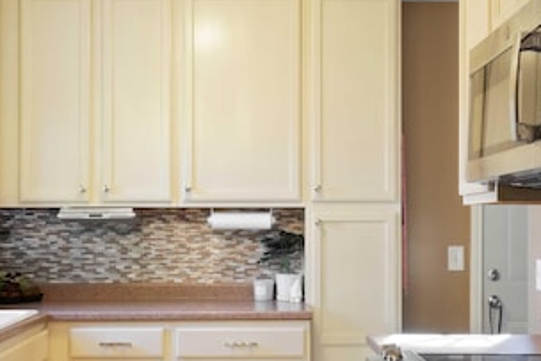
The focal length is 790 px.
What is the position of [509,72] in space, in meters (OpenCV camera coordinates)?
(0.56, -0.25, 1.88)

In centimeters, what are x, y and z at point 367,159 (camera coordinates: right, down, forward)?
(44, -10, 360)

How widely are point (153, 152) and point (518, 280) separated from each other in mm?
1912

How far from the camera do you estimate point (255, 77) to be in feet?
11.8

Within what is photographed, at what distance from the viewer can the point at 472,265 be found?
3.91 meters

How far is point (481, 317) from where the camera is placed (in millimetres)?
3874

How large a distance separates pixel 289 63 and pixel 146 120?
2.29 ft

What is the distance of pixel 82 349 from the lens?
3.29m

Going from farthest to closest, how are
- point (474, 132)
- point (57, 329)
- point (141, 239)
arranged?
point (141, 239)
point (57, 329)
point (474, 132)

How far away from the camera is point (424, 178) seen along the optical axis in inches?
155

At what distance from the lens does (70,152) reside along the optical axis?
11.8 feet

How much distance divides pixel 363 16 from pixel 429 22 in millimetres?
495

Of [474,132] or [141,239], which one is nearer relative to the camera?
[474,132]

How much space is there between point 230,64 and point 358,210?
0.88m

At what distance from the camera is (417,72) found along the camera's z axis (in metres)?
3.94

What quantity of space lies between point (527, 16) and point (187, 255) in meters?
2.39

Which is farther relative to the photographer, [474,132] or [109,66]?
[109,66]

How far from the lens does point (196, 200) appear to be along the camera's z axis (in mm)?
3587

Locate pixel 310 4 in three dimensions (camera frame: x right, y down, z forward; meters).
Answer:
(0.18, -0.80, 3.63)

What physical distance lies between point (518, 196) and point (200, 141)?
1.69 m

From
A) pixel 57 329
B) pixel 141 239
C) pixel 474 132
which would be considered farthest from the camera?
pixel 141 239

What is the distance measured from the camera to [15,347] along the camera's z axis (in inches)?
111

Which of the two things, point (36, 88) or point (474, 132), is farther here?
point (36, 88)
